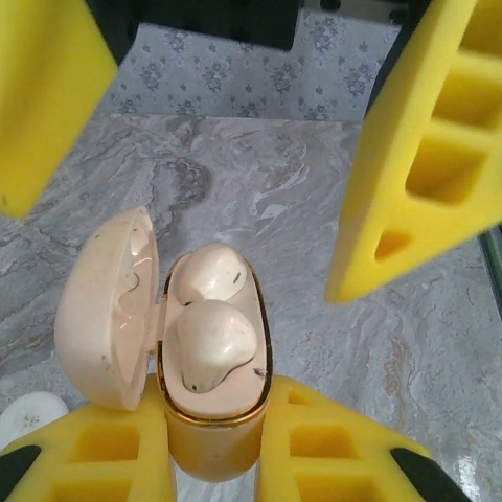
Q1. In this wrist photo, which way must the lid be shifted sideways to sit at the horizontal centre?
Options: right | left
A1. right

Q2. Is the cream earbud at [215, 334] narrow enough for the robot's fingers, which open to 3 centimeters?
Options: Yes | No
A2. Yes

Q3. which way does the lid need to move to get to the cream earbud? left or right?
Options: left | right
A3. right

